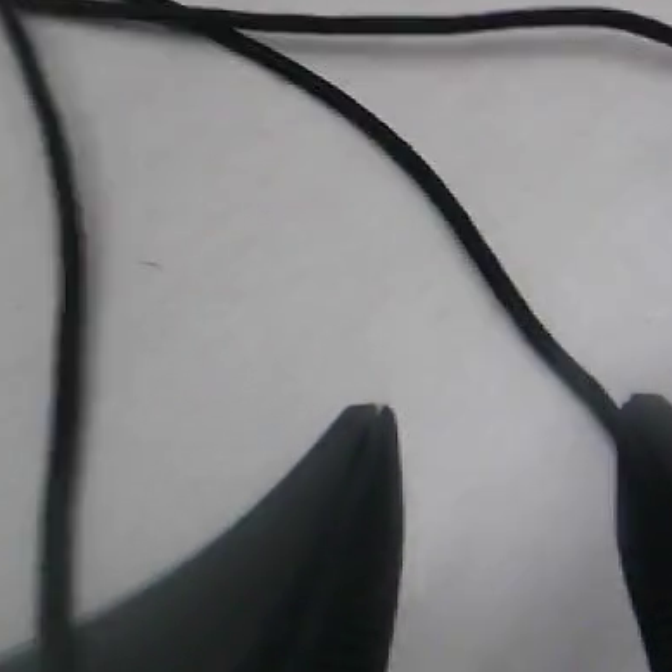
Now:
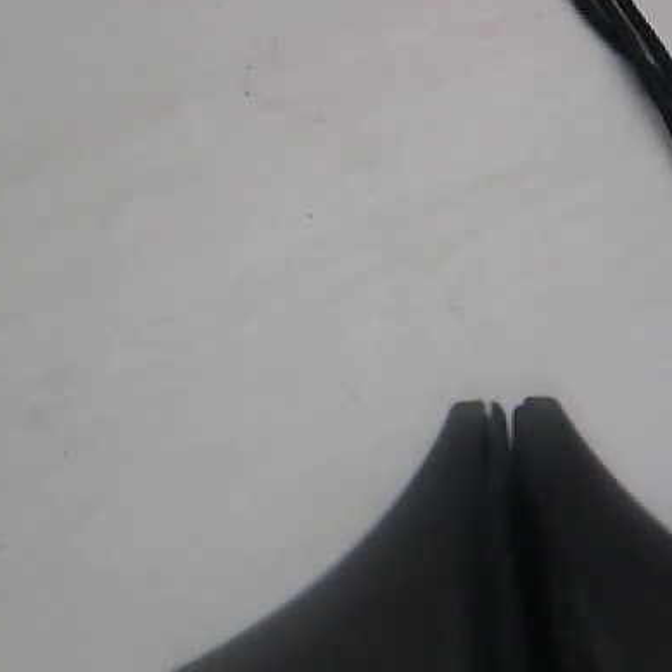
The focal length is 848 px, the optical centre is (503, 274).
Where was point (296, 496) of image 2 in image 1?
out of view
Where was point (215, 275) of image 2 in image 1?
out of view
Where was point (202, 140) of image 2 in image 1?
out of view
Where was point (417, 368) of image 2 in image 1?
out of view
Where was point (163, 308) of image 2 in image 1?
out of view
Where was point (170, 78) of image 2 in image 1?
out of view
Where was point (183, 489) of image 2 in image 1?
out of view
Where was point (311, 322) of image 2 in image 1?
out of view
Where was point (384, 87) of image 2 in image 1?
out of view
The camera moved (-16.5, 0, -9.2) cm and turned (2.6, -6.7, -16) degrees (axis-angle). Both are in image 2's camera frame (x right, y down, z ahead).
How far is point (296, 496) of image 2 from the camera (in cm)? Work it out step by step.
Match in image 1: out of view, so can't triangulate
Depth by eye ≈ 31.3 cm
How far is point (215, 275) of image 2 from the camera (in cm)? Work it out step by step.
Match in image 1: out of view, so can't triangulate
Depth by eye ≈ 34.9 cm
